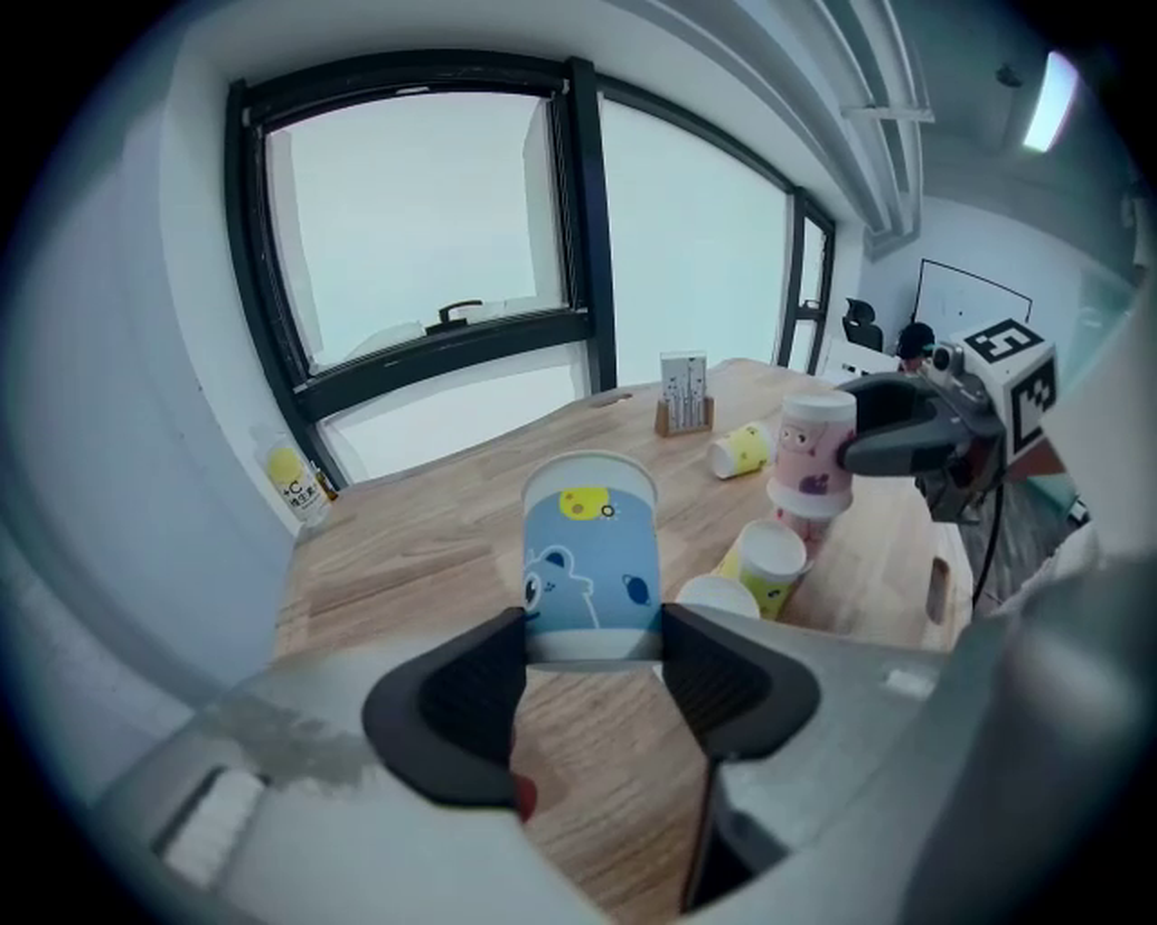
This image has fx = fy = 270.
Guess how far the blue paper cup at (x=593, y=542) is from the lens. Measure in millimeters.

95 millimeters

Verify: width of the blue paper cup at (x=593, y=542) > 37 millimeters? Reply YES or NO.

YES

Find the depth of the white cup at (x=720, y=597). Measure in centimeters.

15.6 centimeters

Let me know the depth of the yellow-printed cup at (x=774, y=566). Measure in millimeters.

166 millimeters

